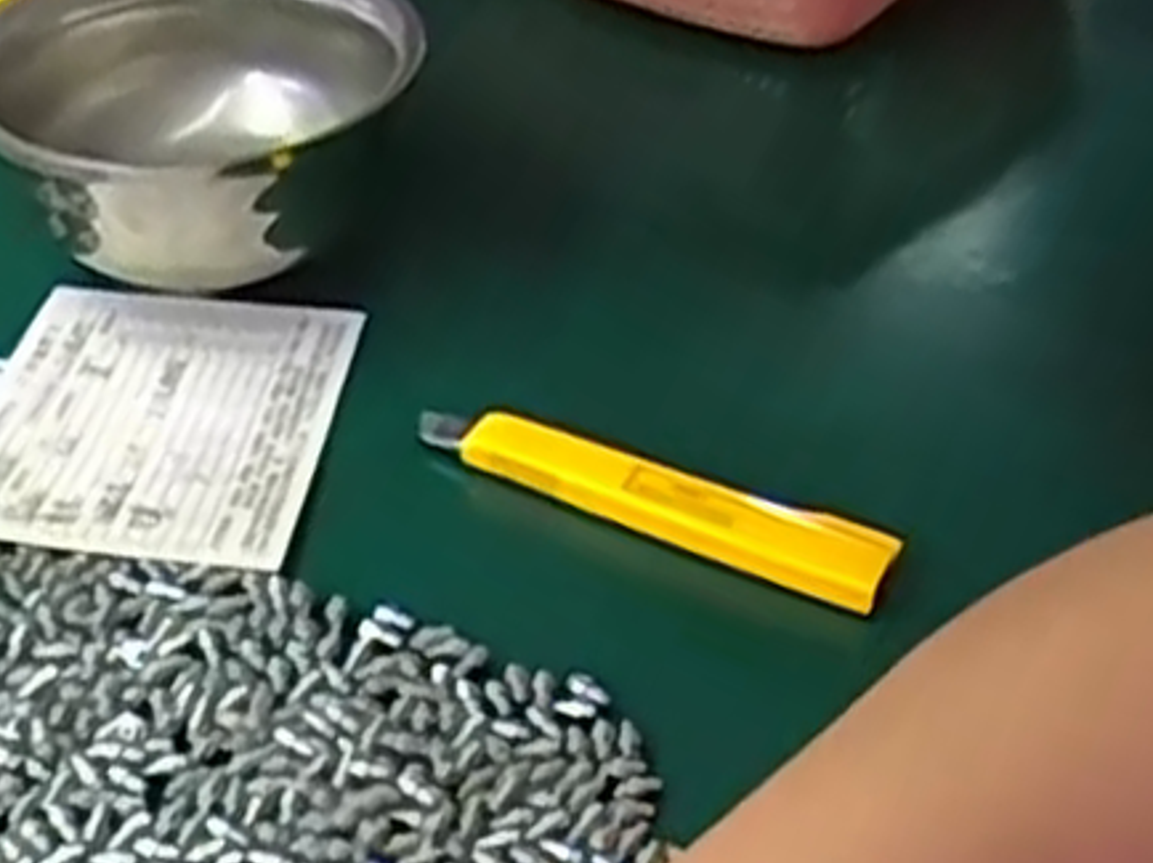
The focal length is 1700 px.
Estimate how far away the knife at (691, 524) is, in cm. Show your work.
Opposite edges: (418, 423), (884, 579)
Real size across the view ~ 12.4 cm
Apparent size = sqrt((884 - 418)**2 + (579 - 423)**2) = 491 px
Distance from the camera = focal length * real size / apparent size = 1700 * 12.4 / 491 = 42.9 cm
